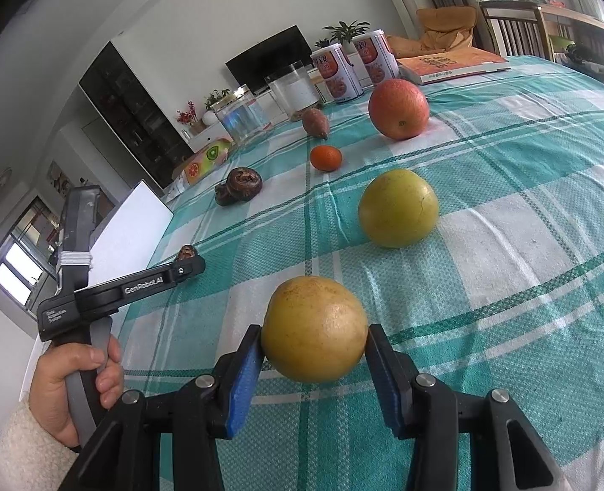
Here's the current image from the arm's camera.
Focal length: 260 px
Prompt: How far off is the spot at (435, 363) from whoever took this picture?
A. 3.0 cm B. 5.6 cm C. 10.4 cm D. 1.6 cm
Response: C

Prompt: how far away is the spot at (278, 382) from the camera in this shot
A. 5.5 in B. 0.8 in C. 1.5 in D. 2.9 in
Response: A

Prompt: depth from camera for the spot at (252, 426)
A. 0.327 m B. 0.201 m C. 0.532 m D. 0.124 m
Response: D

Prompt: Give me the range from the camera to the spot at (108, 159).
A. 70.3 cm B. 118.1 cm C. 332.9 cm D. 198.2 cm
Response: C

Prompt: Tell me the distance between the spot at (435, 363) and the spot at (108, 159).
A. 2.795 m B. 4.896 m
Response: B

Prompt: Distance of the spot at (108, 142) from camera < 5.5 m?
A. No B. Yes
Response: B

